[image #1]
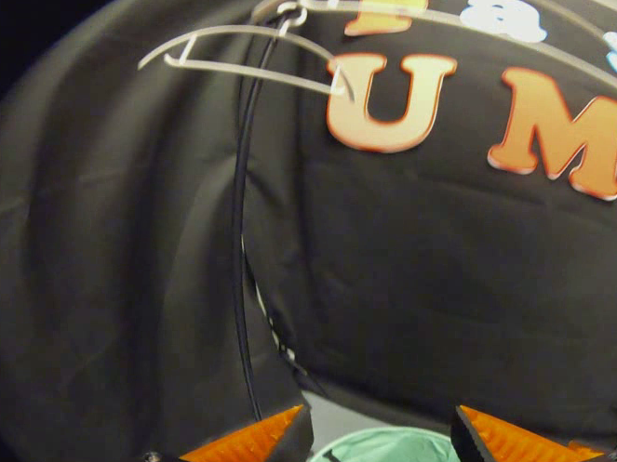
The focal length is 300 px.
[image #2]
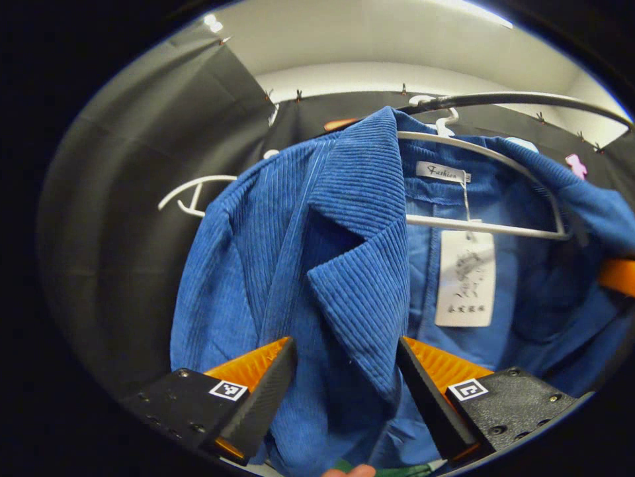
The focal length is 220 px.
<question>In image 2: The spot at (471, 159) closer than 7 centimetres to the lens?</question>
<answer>no</answer>
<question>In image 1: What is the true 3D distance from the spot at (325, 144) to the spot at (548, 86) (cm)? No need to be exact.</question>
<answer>In the real scene, the spot at (325, 144) and the spot at (548, 86) are separated by 54 centimetres, point to point.</answer>
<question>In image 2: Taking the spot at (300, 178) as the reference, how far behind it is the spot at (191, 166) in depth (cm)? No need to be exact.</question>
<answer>The distance from the camera to the spot at (191, 166) exceeds that to the spot at (300, 178) by 46 centimetres.</answer>
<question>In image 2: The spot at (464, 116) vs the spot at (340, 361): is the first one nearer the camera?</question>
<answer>no</answer>
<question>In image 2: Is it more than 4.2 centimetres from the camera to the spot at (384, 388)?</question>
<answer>yes</answer>
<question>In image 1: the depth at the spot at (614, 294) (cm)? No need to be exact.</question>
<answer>The distance between the lens and the spot at (614, 294) is 46 centimetres.</answer>
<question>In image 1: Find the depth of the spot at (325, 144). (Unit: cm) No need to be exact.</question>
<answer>Relative to the camera, the spot at (325, 144) sits at a depth of 70 centimetres.</answer>
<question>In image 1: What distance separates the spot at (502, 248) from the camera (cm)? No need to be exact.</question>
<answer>Relative to the camera, the spot at (502, 248) sits at a depth of 60 centimetres.</answer>
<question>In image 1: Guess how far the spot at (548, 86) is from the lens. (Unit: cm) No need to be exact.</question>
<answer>The camera sees the spot at (548, 86) at a depth of 41 centimetres.</answer>
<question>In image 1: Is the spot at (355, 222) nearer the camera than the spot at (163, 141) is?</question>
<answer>no</answer>
